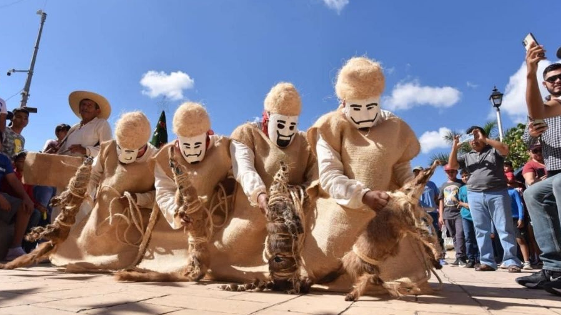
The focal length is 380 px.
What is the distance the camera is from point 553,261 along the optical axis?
2.84 meters

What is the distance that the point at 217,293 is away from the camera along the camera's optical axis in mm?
2324

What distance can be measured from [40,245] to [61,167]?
3.65 ft

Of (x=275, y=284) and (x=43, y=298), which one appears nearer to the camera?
(x=43, y=298)

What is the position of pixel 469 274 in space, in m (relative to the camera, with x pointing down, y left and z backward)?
(1.34, -2.15, -4.30)

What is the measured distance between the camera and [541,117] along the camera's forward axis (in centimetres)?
250

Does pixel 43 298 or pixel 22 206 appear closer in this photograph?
pixel 43 298

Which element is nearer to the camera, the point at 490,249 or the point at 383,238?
the point at 383,238

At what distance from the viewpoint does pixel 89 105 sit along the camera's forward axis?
4985 mm

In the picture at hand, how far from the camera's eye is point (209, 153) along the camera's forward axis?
136 inches

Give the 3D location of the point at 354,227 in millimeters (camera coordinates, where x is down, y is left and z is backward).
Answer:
(487, -511, -2597)

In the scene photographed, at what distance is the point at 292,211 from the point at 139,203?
6.55ft

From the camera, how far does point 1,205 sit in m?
4.72

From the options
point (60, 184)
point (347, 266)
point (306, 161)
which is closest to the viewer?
point (347, 266)

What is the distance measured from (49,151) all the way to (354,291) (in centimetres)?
465

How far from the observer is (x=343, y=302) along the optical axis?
2.07m

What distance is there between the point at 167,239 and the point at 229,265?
0.86 metres

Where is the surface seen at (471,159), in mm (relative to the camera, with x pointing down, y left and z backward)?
(35, -2617, -5171)

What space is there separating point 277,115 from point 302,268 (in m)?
1.27

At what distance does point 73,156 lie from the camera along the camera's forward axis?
447 centimetres

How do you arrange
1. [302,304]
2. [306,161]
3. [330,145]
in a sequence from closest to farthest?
[302,304], [330,145], [306,161]

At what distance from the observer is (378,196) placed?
7.62 feet

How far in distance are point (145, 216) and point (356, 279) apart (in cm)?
246
